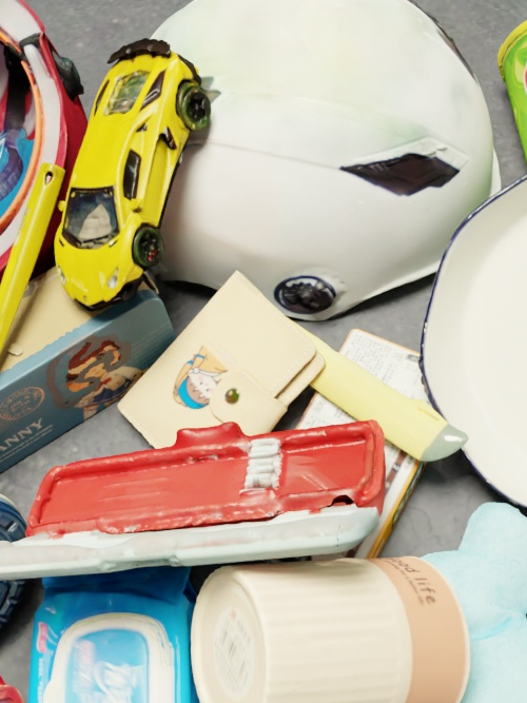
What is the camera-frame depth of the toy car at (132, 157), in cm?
54.4
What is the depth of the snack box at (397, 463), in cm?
56.8
